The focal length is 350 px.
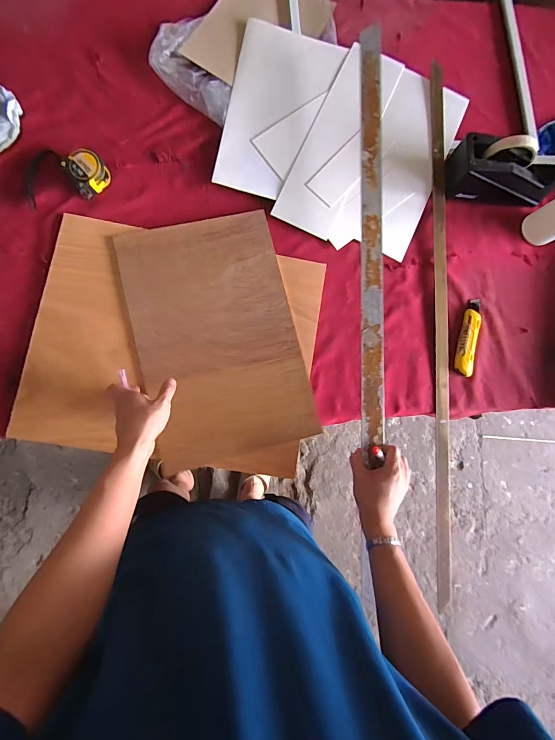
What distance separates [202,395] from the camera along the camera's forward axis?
0.614 m

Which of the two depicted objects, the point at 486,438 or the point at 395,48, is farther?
the point at 486,438

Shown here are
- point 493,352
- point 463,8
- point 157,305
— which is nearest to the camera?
point 157,305

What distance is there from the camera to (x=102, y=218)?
0.630 meters

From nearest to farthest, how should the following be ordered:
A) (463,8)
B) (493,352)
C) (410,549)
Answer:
1. (493,352)
2. (463,8)
3. (410,549)

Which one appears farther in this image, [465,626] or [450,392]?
[465,626]

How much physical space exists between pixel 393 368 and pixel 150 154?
1.991ft

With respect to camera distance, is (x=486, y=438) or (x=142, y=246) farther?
(x=486, y=438)

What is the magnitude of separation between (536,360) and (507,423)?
0.960 m

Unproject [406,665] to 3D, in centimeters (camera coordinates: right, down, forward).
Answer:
(15.0, 34.4, 40.9)

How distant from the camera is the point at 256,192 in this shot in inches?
26.03

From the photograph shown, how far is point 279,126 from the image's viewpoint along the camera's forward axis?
68.5cm

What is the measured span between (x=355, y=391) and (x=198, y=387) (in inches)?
11.09

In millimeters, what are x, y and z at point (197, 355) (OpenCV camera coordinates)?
(-141, -25, 619)

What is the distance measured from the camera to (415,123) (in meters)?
0.706

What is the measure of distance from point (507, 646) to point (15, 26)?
7.684 ft

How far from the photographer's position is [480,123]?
0.729 m

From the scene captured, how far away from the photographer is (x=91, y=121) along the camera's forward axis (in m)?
0.659

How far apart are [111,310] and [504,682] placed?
6.105ft

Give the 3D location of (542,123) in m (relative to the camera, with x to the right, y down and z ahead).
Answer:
(0.584, -0.542, 0.773)

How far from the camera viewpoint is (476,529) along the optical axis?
1.419m

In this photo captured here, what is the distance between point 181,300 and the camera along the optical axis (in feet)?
2.034

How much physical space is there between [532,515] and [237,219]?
1629 millimetres
